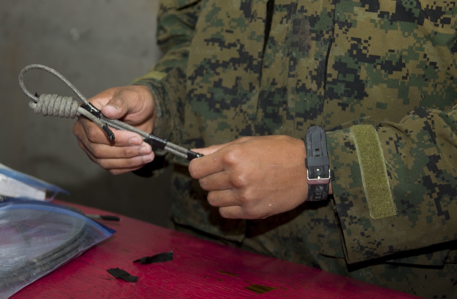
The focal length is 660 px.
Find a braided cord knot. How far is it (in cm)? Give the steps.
Position in the image: (55, 106)
Edges: (29, 104), (77, 108)
Apparent span = sqrt((77 - 29)**2 + (108 - 104)**2) = 48 px
Actual span ~ 4.5 cm
Distance = focal length * actual span / apparent span = 660 * 4.5 / 48 = 61.9 cm
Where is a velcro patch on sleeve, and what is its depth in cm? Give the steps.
Position in the image: (373, 171)
Edges: (361, 125), (384, 217)
Apparent span = sqrt((384 - 361)**2 + (217 - 125)**2) = 95 px
Actual span ~ 8.6 cm
Distance = focal length * actual span / apparent span = 660 * 8.6 / 95 = 59.7 cm
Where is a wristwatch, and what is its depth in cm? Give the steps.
Position in the image: (317, 164)
Edges: (315, 126), (319, 200)
Apparent span = sqrt((319 - 315)**2 + (200 - 126)**2) = 74 px
Actual span ~ 6.7 cm
Distance = focal length * actual span / apparent span = 660 * 6.7 / 74 = 59.8 cm
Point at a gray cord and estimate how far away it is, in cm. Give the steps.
Position in the image: (97, 116)
Edges: (18, 79), (201, 156)
Apparent span = sqrt((201 - 18)**2 + (156 - 79)**2) = 199 px
Actual span ~ 18.6 cm
Distance = focal length * actual span / apparent span = 660 * 18.6 / 199 = 61.7 cm
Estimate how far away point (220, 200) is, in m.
0.618
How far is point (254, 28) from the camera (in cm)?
71.7
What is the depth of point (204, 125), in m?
0.744
